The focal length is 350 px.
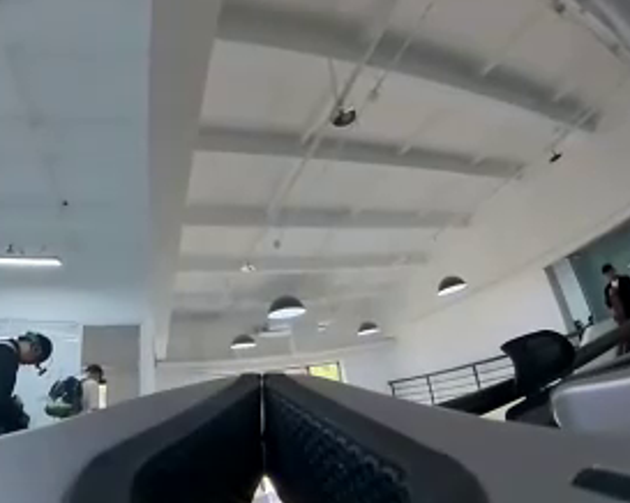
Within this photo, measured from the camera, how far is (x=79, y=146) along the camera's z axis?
2.996m

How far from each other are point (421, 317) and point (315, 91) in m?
4.938

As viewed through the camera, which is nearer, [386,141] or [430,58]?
[430,58]

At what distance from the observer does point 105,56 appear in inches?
86.85

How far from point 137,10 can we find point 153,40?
5.604ft

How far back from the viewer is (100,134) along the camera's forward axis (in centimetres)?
293.9

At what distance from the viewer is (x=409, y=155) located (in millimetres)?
4492

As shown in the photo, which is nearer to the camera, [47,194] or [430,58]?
[430,58]

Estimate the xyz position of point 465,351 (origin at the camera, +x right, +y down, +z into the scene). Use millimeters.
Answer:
(2666, 1796, 6048)

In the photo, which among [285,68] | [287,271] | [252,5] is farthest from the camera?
[287,271]

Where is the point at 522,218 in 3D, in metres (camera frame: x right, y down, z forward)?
(3.682, -0.519, 5.835)

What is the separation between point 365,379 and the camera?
261.28 inches

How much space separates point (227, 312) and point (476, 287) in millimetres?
4629

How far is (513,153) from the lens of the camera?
198.36 inches

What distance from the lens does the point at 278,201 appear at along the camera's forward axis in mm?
4690

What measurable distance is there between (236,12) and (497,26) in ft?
7.909

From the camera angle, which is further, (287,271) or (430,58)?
(287,271)

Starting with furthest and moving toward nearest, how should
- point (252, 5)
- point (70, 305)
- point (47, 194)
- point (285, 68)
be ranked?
point (70, 305) > point (47, 194) > point (285, 68) > point (252, 5)

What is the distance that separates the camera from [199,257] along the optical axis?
556.2 centimetres

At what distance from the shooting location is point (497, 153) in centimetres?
494.9

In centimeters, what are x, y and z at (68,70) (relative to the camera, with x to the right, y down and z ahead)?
(-201.7, -148.2, 219.4)

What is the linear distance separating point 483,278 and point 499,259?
43.3 centimetres

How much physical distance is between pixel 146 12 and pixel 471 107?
11.909ft
